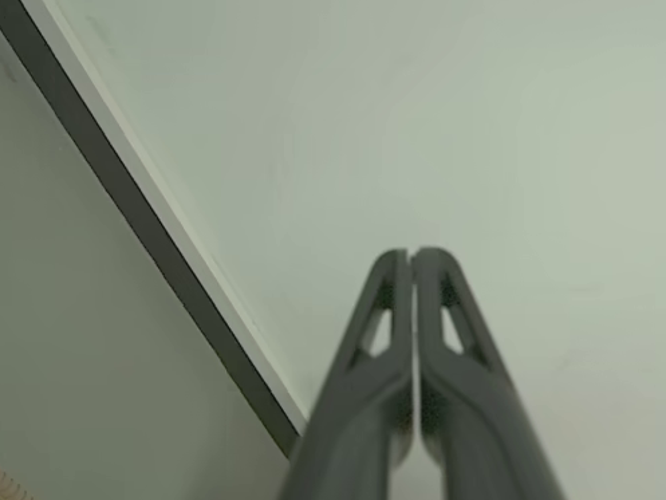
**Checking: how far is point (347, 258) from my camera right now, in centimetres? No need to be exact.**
roughly 77 cm

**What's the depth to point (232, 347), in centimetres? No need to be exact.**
roughly 87 cm

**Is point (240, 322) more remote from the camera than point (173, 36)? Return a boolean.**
true

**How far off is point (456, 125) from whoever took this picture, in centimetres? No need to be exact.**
roughly 65 cm

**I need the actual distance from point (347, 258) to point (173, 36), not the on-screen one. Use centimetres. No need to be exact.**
roughly 30 cm

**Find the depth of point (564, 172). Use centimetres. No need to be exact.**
roughly 65 cm

